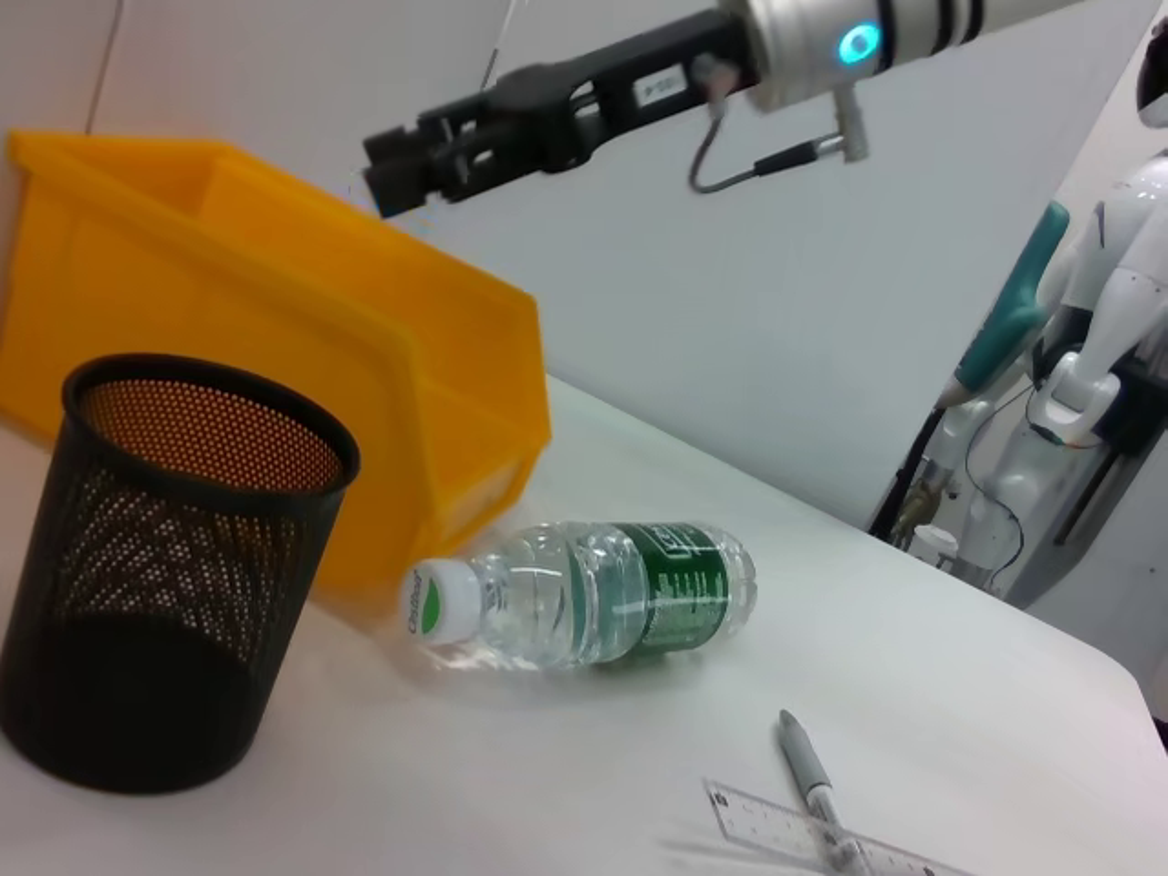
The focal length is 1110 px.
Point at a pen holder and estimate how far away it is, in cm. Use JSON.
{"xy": [166, 568], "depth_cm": 29.7}
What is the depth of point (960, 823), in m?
0.49
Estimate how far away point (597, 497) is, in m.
0.66
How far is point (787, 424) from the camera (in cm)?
81.7
